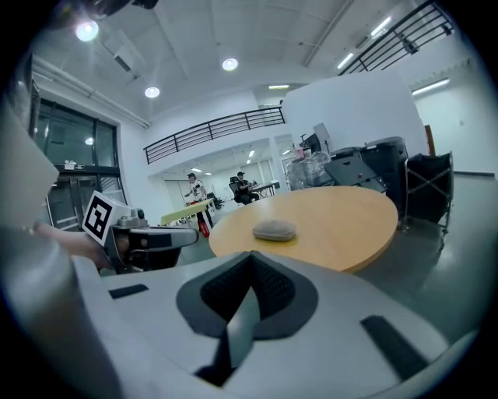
(1) Need depth of the case at (273, 230) from the camera. Measure in cm. Return JSON.
Solution: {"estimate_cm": 39.3}
(2) What's the span of the case at (273, 230) along its longest direction in cm? Return JSON.
Solution: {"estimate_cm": 15.8}
